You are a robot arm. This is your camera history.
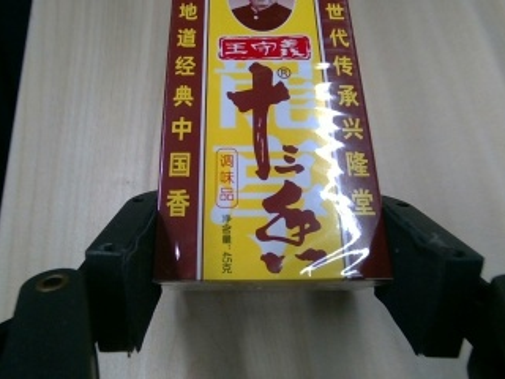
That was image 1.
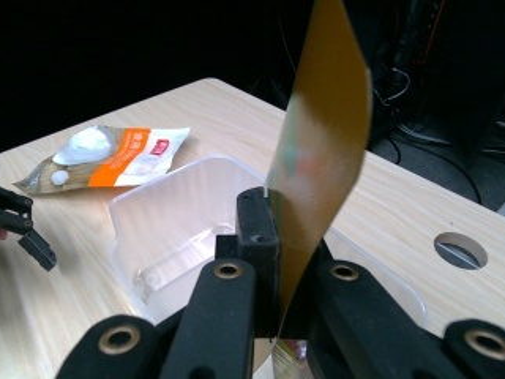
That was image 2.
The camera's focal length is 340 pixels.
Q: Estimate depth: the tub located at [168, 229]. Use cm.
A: about 35.1 cm
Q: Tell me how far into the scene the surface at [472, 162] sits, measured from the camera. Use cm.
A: about 130.5 cm
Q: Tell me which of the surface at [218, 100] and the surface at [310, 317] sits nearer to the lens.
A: the surface at [310, 317]
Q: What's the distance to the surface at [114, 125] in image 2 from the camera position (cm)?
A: about 57.7 cm
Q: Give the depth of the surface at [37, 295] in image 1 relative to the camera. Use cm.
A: about 5.3 cm
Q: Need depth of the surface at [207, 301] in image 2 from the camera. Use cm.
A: about 6.2 cm
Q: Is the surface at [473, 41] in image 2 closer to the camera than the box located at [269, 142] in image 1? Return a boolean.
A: false
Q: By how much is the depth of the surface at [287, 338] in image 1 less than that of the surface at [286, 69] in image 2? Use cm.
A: 140.2 cm
